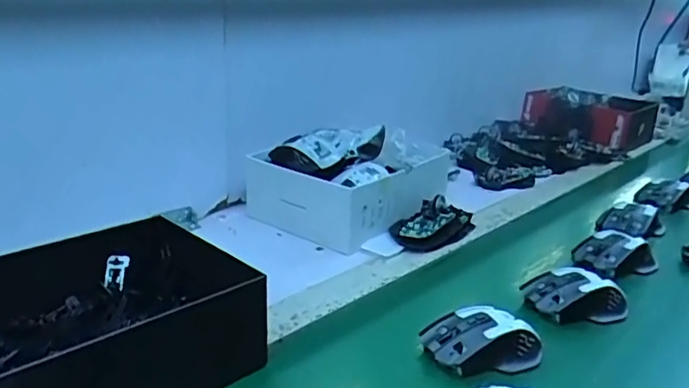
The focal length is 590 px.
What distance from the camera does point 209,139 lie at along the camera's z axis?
2.665 feet

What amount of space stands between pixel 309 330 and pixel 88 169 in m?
0.41

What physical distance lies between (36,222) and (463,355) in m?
0.58

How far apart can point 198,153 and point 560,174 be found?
641mm

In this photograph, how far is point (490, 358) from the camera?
520mm

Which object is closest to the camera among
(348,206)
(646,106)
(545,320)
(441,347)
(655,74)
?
(441,347)

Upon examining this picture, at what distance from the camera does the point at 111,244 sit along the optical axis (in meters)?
0.57

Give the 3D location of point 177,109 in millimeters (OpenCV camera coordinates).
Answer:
(-224, -113, 792)

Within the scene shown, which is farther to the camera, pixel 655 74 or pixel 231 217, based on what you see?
pixel 655 74

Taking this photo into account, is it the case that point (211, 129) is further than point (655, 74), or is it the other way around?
point (655, 74)

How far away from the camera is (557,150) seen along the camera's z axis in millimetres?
1113

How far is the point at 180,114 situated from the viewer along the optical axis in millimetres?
795

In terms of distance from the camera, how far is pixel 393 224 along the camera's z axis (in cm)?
78.5

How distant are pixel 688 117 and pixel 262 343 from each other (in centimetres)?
142.4

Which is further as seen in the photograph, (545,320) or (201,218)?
(201,218)

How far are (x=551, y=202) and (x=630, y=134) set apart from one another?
41.2 cm

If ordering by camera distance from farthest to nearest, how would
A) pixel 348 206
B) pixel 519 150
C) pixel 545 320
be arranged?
pixel 519 150
pixel 348 206
pixel 545 320

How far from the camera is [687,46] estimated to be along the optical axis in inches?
79.36

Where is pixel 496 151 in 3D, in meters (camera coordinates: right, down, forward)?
(0.284, -0.080, 1.106)

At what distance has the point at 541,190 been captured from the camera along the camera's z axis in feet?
3.27

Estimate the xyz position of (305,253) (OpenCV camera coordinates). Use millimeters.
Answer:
(-50, 76, 751)

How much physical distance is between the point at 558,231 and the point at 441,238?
212 mm

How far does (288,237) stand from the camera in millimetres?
776
